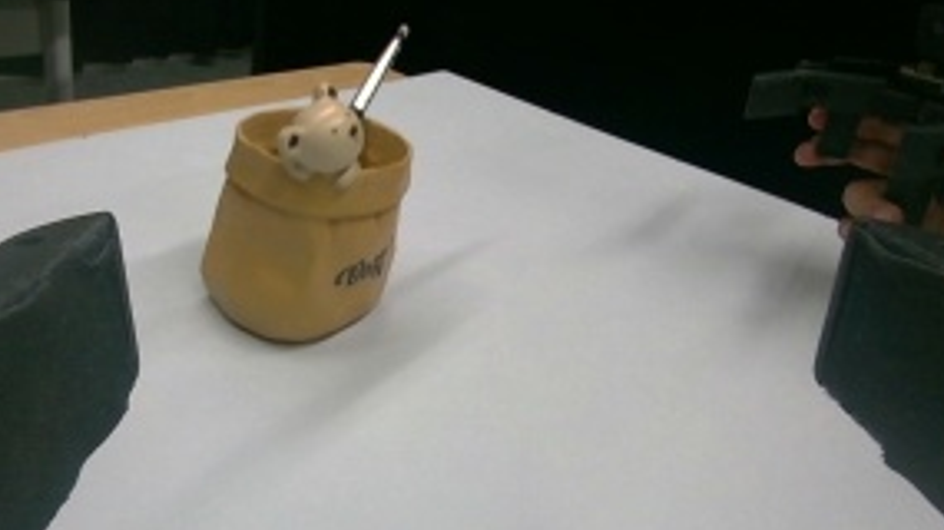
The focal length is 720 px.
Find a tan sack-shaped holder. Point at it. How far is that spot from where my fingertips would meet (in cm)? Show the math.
Where the fingertips would meet: at (488, 284), depth ≈ 11.2 cm
Tan sack-shaped holder: at (309, 236), depth ≈ 27.7 cm
Ahead = object depth − fingertip depth = 27.7 − 11.2 = 16.5 cm
Right of the fingertips ≈ -5.4 cm
Down from the fingertips ≈ -1.6 cm
Total distance = √(ahead² + right² + down²) = √(16.5² + (-5.4)² + (-1.6)²) = 17.4 cm
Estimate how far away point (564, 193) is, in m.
0.522
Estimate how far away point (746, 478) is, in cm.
28.9
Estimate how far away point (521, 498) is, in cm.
25.5
